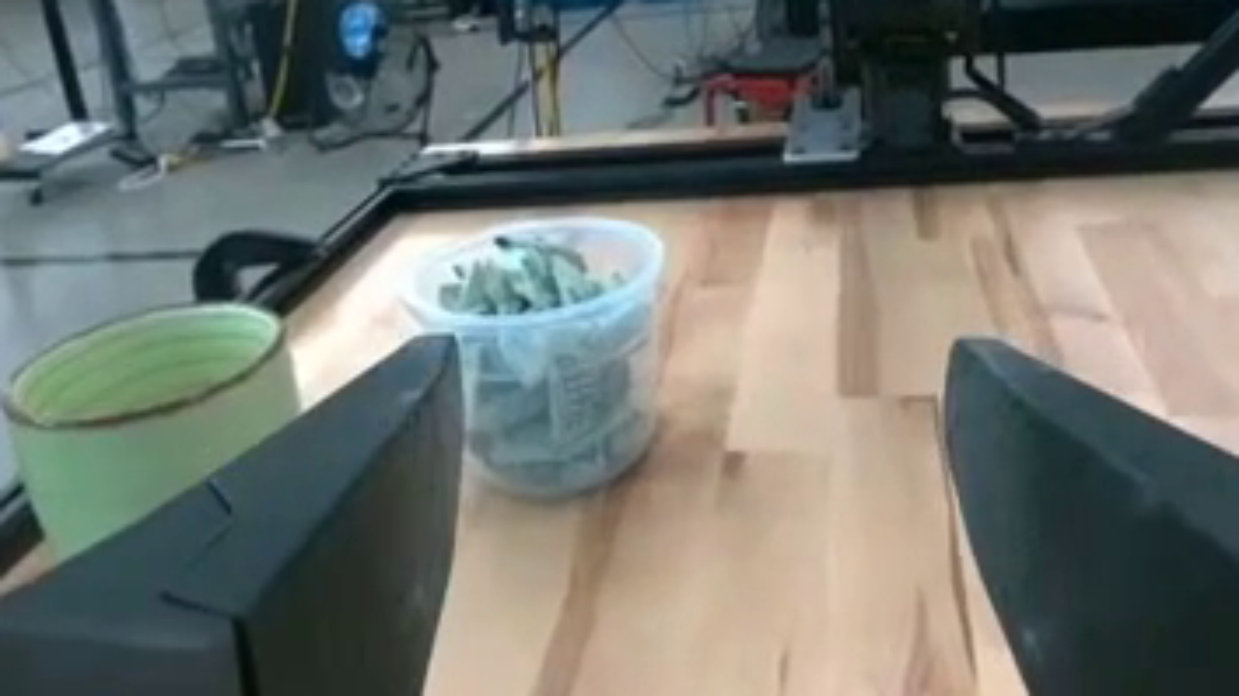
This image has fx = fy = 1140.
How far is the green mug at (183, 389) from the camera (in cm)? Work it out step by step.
True size ≈ 8.3 cm
Edges: (22, 470), (284, 339)
Size in pixels = √((284 − 22)² + (470 − 339)²) = 293 px
Depth = focal length × true size / size in pixels = 1140 × 8.3 / 293 = 32.3 cm
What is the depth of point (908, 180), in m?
0.55
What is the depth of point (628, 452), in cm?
37.6
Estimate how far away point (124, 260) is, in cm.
272.7
